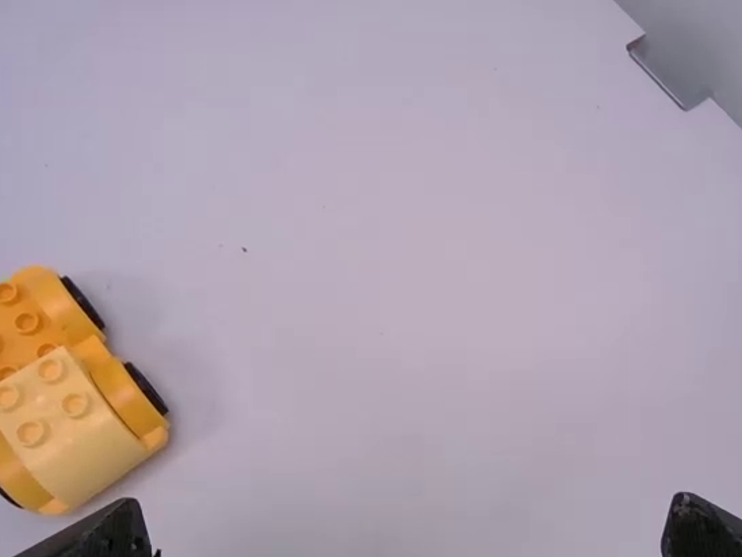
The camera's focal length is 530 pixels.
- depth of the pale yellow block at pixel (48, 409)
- 18.7 centimetres
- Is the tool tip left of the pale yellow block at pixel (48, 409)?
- no
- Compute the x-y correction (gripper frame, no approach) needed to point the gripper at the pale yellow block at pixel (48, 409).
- 12.7 centimetres left / 3.4 centimetres down
